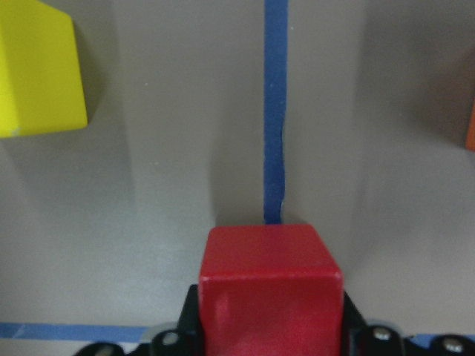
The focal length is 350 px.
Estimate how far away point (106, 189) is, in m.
0.167
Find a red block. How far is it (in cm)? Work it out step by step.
Position in the image: (271, 287)
Edges: (198, 290), (343, 290)
Size in the image = 343 - 198 = 145 px
Physical size ≈ 5.1 cm
Distance = focal length * physical size / size in the image = 350 * 5.1 / 145 = 12.3 cm
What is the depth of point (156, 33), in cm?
15.0
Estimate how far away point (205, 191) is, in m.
0.164
